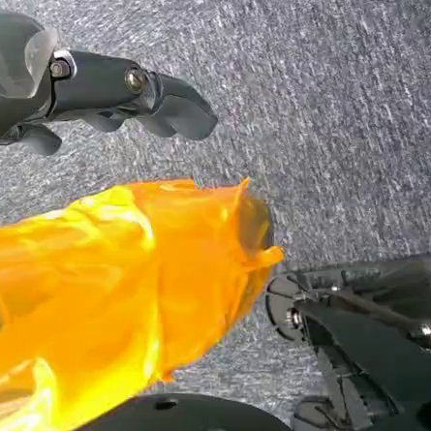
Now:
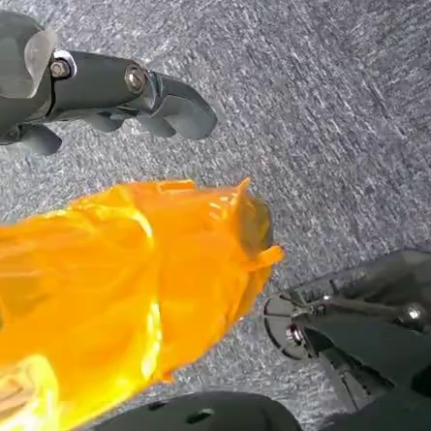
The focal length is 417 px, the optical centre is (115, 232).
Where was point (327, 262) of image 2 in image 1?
[343, 252]
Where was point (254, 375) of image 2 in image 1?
[244, 345]
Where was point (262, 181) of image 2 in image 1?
[296, 157]
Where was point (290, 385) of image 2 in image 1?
[276, 362]
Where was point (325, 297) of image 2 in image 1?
[334, 288]
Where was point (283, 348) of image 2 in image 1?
[278, 326]
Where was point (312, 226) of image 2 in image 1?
[336, 213]
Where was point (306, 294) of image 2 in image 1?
[314, 280]
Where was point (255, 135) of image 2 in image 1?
[299, 106]
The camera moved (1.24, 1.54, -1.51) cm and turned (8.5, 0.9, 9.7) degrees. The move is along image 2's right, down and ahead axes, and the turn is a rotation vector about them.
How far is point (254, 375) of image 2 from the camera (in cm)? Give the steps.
In image 1: (244, 345)
Lens distortion: small
With the camera's turn undone = (244, 345) rotated by (-8.5, -0.9, -9.7) degrees = (266, 389)
Shift in y = 389 - 375 = 14 px
Pixels from centre = 389 - 232 = 157 px
Depth = (focal length · move down - pixels from centre · move ahead) / shift = (417 · 1.54 - 157 · (-1.51)) / 14 = (642.18 - (-237.07)) / 14 = 879.25 / 14 = 62.8 cm
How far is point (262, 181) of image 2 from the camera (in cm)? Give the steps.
In image 1: (296, 157)
Lens distortion: small
With the camera's turn undone = (296, 157) rotated by (-8.5, -0.9, -9.7) degrees = (275, 192)
Shift in x = 275 - 262 = 13 px
Pixels from centre = 275 - 115 = 160 px
Depth = (focal length · move right - pixels from centre · move ahead) / shift = (417 · 1.24 - 160 · (-1.51)) / 13 = (517.08 - (-241.6)) / 13 = 758.68 / 13 = 58.4 cm
